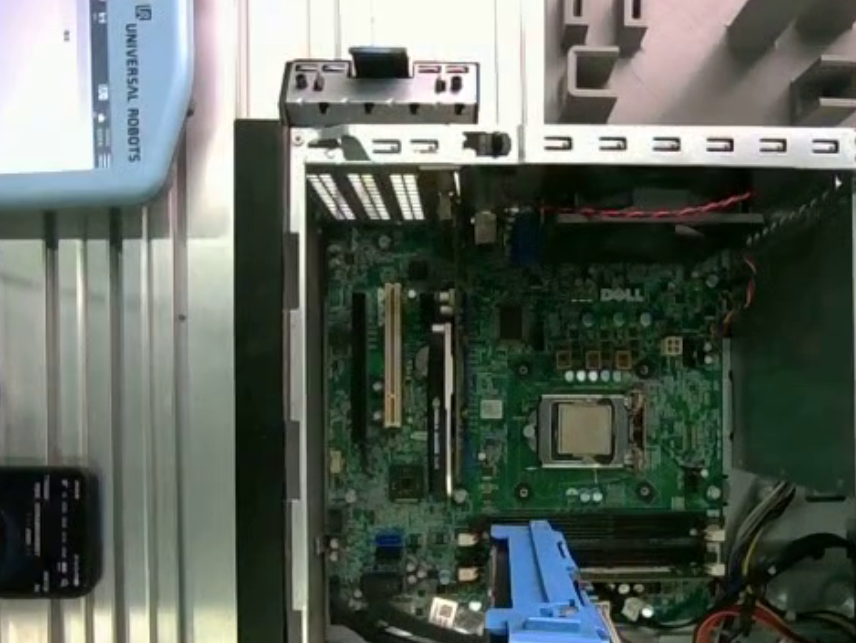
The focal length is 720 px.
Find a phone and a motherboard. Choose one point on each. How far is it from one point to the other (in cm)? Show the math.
Phone: at (2, 532), depth ≈ 43.2 cm
Motherboard: at (506, 384), depth ≈ 44.1 cm
Gap across the image ≈ 31.7 cm
Depth gap = 44.1 − 43.2 = 0.9 cm
Distance = √(gap across the image² + depth gap²) = √(31.7² + 0.9²) = 31.7 cm
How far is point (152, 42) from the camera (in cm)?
40.8
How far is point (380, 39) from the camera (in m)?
0.457
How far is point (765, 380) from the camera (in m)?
0.406
